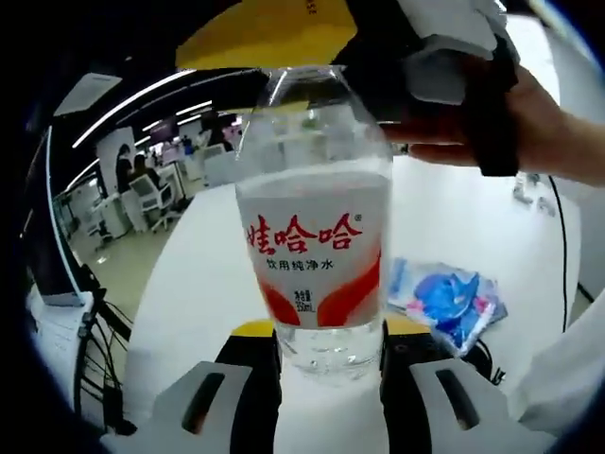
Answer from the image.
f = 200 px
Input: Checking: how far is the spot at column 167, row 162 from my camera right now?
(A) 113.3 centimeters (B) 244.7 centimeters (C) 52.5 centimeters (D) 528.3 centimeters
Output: B
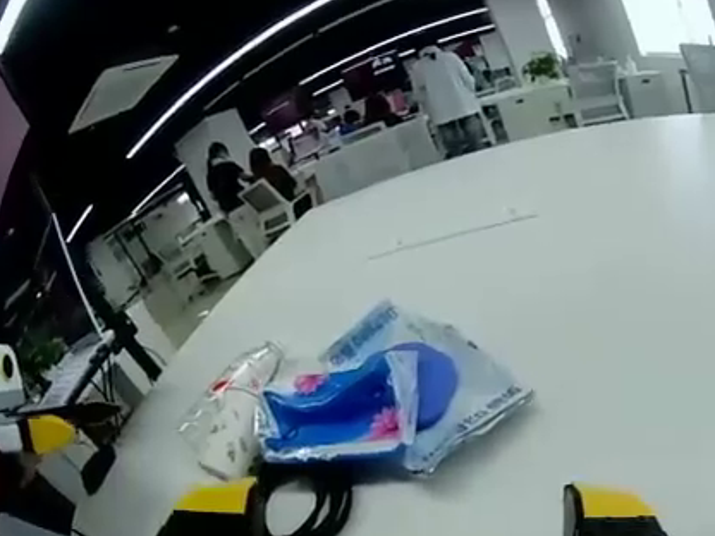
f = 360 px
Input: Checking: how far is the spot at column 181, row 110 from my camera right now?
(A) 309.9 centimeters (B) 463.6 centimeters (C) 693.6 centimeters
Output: B
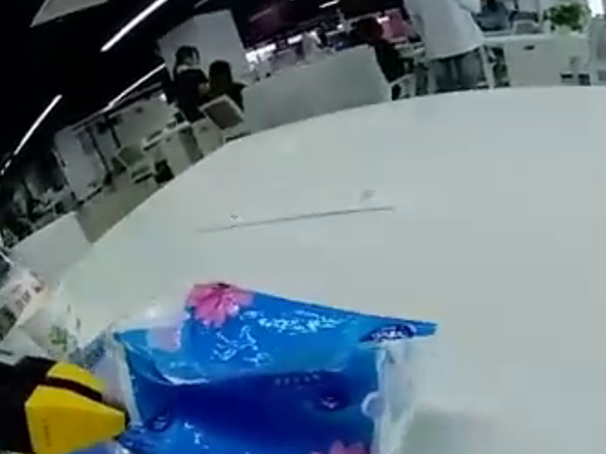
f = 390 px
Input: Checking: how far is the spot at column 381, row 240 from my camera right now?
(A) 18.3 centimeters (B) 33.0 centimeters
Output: B
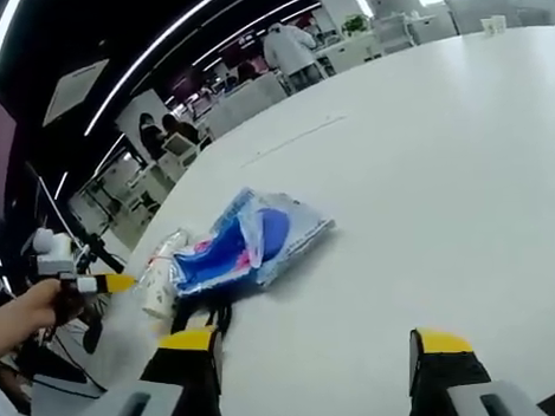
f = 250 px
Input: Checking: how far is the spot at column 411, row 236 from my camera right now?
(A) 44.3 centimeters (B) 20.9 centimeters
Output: B
